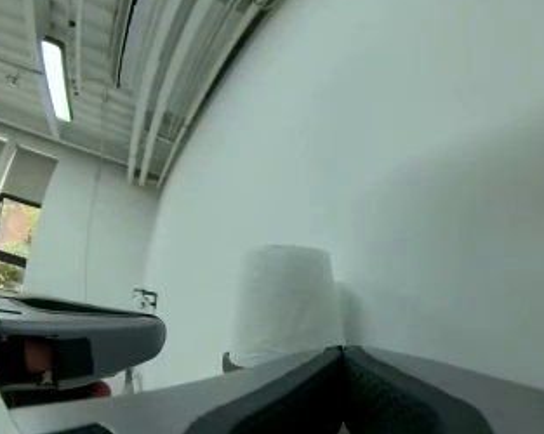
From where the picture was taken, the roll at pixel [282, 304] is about 8.1 in away.
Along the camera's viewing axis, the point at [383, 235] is 9.4 in out.
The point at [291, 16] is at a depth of 34.3 in.
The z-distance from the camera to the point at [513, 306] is 4.7 in.
